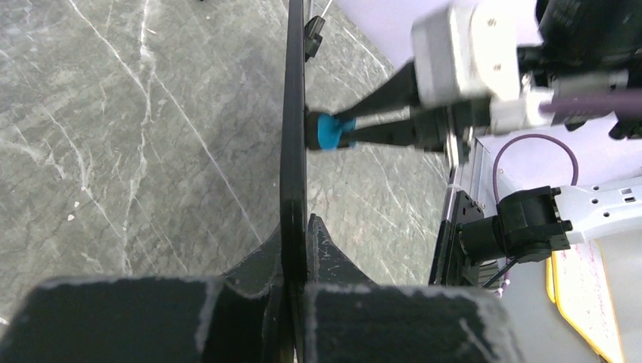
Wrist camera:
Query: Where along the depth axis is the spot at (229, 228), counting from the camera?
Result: Approx. 0.307 m.
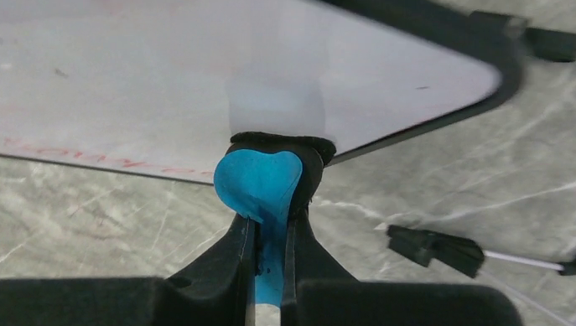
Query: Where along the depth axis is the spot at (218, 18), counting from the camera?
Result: Approx. 0.068 m.
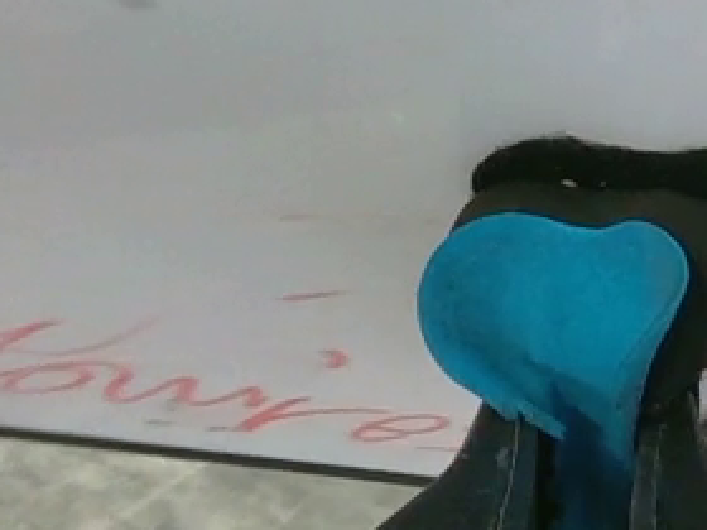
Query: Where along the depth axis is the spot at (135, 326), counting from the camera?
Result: Approx. 0.204 m.
